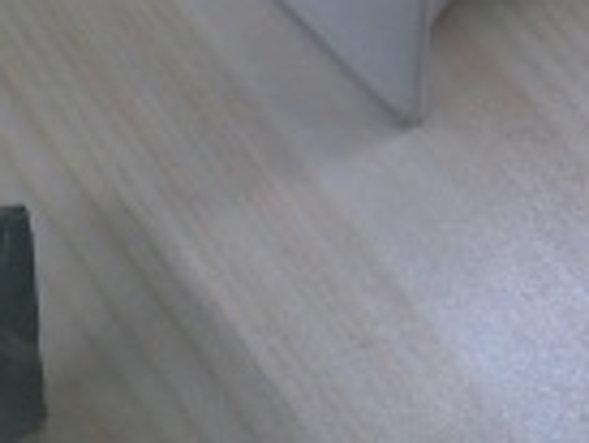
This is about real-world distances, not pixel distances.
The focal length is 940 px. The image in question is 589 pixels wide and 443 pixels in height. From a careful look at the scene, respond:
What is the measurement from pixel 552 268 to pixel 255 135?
0.04 m

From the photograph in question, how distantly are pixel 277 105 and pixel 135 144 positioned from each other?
0.02m

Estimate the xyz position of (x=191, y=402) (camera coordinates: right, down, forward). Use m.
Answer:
(-0.012, 0.020, 0.106)

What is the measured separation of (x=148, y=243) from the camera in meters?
0.11

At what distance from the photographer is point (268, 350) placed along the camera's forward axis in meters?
0.11

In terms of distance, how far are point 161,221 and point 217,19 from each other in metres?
0.03

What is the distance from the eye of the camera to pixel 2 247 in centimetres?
8.4

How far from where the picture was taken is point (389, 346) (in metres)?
0.11

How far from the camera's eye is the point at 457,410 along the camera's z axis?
10.4 centimetres

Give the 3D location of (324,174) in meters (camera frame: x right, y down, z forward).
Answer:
(0.004, -0.006, 0.115)

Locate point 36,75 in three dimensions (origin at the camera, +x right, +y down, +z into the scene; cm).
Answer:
(-3.3, -1.9, 12.1)

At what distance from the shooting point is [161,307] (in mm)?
110

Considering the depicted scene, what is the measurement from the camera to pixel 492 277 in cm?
10.9

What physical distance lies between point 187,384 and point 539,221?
1.80 inches

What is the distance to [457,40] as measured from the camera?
120 mm

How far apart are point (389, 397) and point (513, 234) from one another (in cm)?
2.5

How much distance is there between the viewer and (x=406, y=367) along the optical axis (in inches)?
4.19
